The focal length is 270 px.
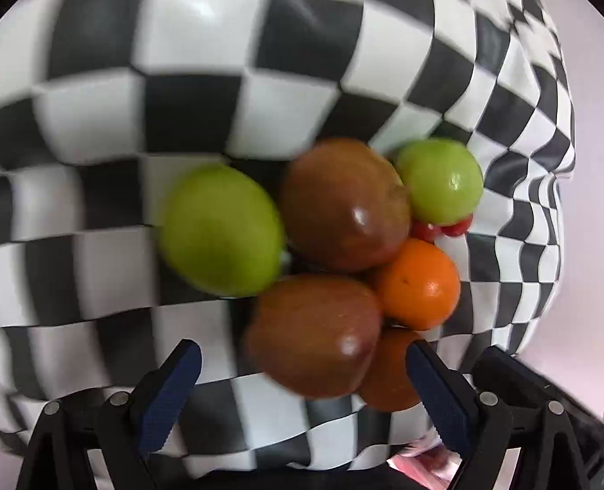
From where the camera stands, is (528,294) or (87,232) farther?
(528,294)

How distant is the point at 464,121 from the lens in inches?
5.11

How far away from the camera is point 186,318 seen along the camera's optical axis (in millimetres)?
130

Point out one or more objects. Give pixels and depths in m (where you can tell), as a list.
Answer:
- big green apple [223, 229]
- small green apple [439, 181]
- brown apple [313, 333]: 0.107 m

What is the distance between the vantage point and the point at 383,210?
113 millimetres

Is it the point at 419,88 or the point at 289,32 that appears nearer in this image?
the point at 289,32

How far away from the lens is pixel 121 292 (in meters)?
0.12

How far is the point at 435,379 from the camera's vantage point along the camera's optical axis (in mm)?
84

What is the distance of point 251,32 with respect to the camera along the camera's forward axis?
0.240 ft

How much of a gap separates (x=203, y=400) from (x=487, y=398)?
140 millimetres

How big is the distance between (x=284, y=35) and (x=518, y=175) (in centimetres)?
20.1

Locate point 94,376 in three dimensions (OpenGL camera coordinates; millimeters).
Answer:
(-116, -70, -105)

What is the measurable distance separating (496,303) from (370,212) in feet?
0.61

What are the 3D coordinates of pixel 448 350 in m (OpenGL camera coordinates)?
(0.118, -0.083, -0.184)

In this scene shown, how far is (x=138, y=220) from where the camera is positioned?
11.5 cm

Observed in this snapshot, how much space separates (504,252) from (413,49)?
0.20 m

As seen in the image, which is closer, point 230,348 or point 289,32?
point 289,32

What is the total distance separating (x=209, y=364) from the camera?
0.13m
